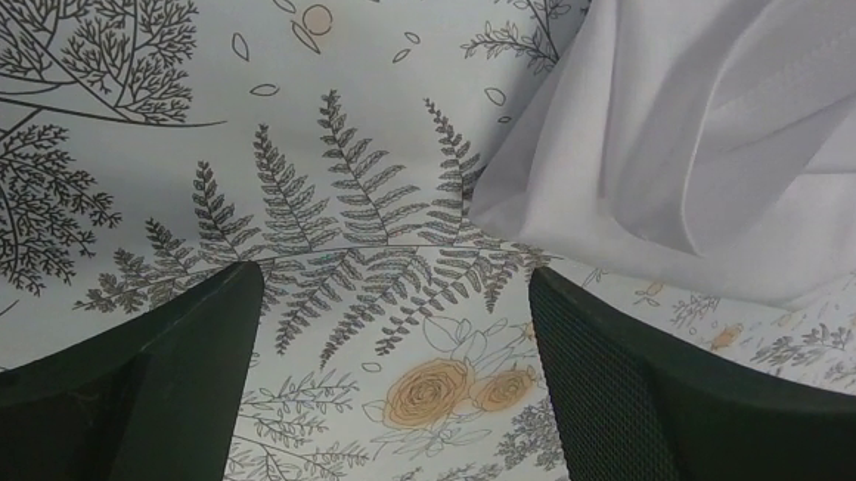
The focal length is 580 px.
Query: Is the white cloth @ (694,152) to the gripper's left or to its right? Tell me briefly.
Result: Easy: right.
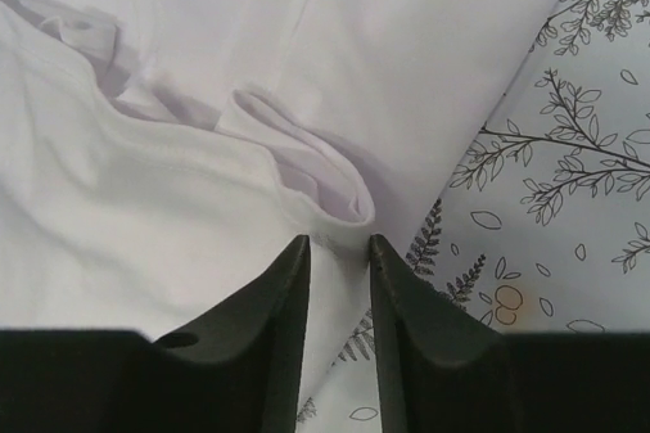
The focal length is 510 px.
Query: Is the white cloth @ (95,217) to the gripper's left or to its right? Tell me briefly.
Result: Easy: left.
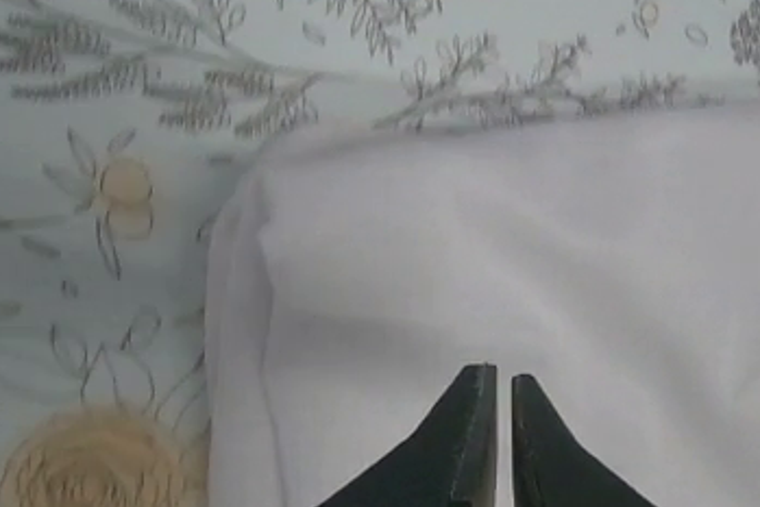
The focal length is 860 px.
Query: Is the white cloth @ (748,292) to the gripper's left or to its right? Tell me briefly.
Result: Easy: right.
